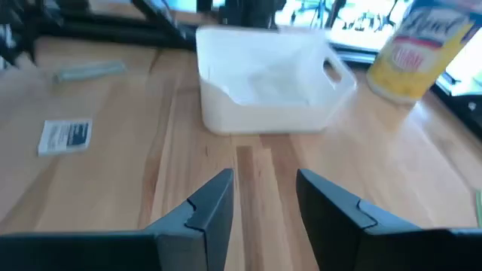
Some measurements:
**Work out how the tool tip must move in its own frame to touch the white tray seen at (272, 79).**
right 3.3 cm, then up 0.1 cm, then forward 32.8 cm

